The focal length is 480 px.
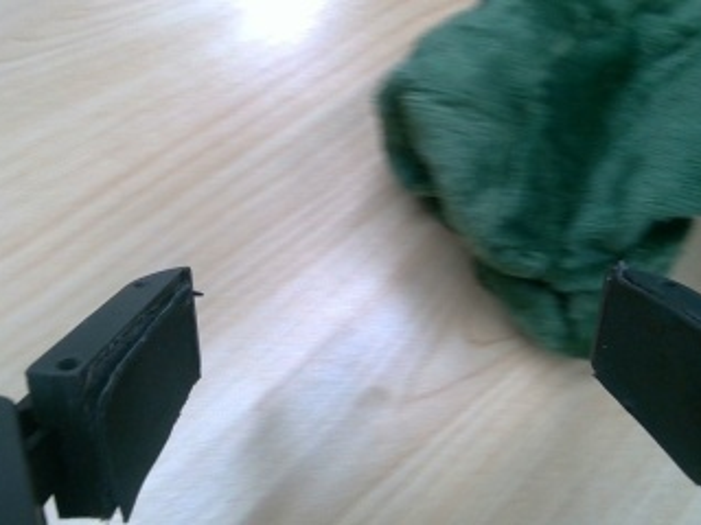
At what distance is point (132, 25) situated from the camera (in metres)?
0.220

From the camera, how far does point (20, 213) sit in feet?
0.569

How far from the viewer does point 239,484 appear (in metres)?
0.135

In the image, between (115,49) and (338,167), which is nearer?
(338,167)

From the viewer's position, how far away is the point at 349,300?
0.161 meters

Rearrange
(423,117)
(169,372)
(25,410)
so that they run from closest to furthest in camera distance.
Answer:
(25,410) < (169,372) < (423,117)

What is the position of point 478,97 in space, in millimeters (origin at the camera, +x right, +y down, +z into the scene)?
(36, -46, 134)

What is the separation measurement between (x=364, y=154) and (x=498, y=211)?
0.234 ft

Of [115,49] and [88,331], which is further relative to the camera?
[115,49]

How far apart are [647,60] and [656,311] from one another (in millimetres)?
100

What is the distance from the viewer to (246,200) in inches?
7.00

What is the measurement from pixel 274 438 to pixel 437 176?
91 millimetres

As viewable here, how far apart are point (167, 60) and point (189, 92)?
0.078 feet

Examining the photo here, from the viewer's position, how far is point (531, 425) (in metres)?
0.144

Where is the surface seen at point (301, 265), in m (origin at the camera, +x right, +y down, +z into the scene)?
(-0.017, 0.001, 0.166)

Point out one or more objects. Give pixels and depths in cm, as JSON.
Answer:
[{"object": "cloth", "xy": [590, 143], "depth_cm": 13.9}]

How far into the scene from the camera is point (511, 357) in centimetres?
15.3

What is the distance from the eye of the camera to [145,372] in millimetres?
75
